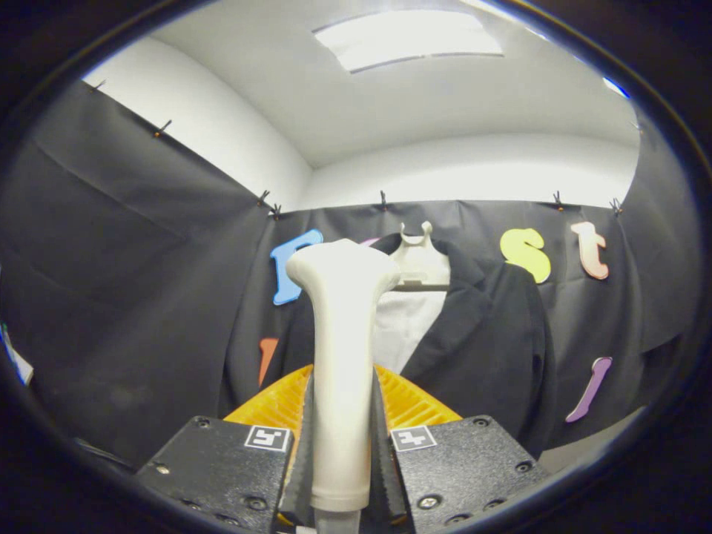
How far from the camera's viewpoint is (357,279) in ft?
0.461

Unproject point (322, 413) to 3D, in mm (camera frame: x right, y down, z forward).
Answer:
(-15, 78, 90)

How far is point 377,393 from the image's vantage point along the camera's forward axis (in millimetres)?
96

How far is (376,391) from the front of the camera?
9.8cm

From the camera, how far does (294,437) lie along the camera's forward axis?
59 mm

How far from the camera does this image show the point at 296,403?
3.42 inches

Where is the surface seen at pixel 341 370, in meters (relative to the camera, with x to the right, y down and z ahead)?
(-0.007, 0.058, 0.106)

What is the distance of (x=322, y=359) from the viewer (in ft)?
0.369

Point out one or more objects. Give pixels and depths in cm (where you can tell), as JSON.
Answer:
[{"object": "steamer", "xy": [343, 356], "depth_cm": 11.1}, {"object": "dark jacket", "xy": [489, 349]}]

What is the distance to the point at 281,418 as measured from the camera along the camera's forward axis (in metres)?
0.072

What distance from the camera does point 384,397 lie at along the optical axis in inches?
3.72

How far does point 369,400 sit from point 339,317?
0.053 metres

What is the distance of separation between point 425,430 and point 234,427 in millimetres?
64

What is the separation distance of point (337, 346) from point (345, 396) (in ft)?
0.098
